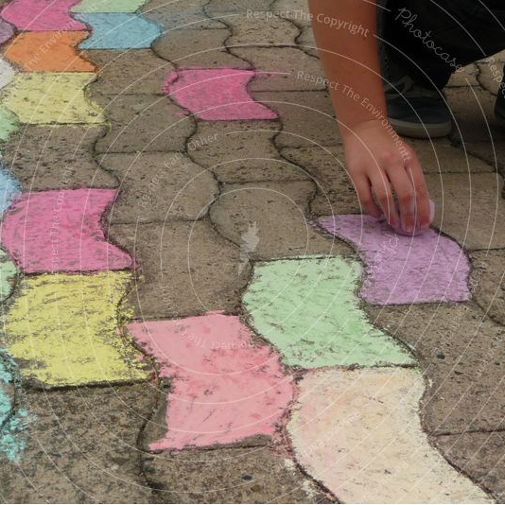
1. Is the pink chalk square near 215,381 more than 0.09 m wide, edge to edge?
Yes.
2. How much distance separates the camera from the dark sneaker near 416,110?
Roughly 209.5 cm.
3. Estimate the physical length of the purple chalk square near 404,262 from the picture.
I make the purple chalk square near 404,262 about 18.0 cm.
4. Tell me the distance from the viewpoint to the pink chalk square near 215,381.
Somewhere near 161.7 cm.
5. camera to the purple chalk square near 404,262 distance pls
About 180.6 cm.
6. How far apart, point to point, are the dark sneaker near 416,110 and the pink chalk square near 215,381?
My estimate is 61.8 cm.
